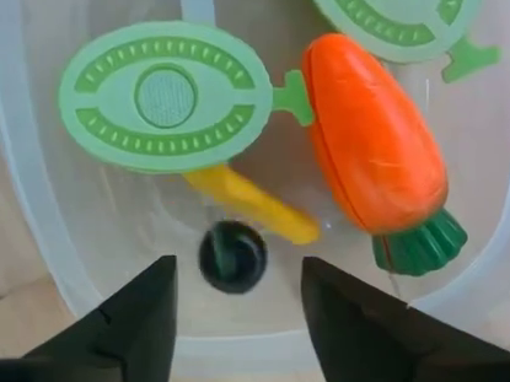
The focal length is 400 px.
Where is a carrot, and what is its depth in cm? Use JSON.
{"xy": [376, 146], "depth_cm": 13.0}
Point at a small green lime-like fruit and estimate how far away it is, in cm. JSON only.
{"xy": [166, 93], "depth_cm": 13.2}
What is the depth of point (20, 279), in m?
0.18
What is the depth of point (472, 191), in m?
0.18
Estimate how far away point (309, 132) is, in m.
0.14
